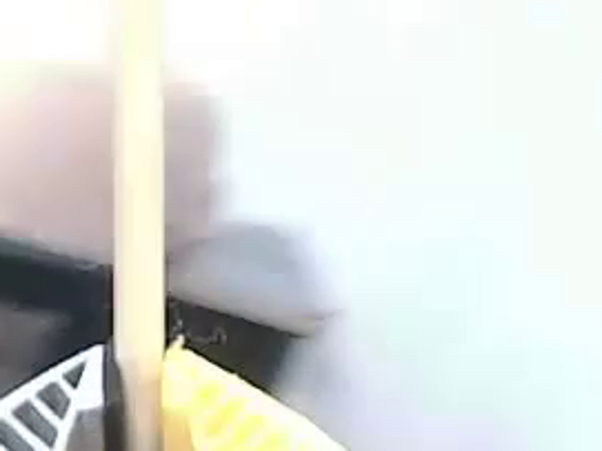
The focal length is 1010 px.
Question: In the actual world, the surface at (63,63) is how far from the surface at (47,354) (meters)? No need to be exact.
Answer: 0.2 m

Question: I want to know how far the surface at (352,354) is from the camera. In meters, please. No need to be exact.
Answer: 1.7 m

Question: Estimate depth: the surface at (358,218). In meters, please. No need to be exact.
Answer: 1.7 m

